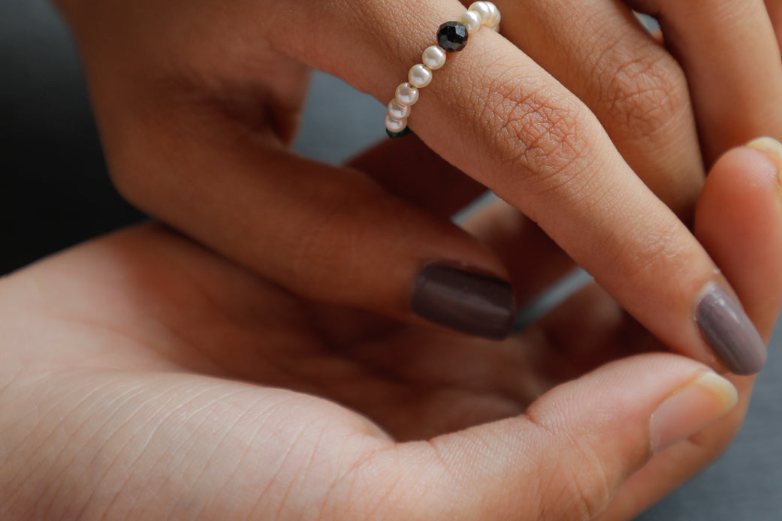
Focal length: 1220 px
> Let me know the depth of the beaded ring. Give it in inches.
5.7 inches.
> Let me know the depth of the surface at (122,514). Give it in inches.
5.2 inches.
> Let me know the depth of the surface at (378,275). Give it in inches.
6.3 inches.
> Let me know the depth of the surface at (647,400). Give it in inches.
5.5 inches.
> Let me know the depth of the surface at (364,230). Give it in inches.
6.4 inches.
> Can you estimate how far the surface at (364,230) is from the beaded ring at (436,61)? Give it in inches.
1.1 inches.
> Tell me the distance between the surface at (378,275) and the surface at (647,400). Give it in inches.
1.6 inches.
